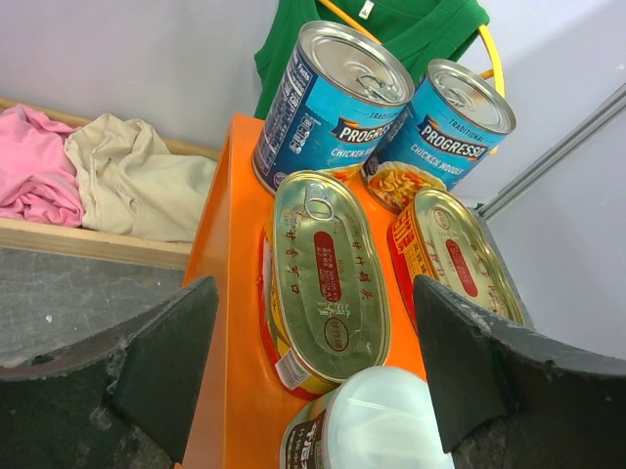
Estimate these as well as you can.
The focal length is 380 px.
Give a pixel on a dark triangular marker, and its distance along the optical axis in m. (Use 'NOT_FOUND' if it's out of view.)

NOT_FOUND

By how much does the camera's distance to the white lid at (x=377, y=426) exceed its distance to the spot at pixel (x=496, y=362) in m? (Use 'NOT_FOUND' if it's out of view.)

Around 0.077 meters, I think.

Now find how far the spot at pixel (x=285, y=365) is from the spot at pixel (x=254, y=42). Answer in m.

My estimate is 0.526 meters.

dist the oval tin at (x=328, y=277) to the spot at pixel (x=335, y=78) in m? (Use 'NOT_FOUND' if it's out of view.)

Roughly 0.118 meters.

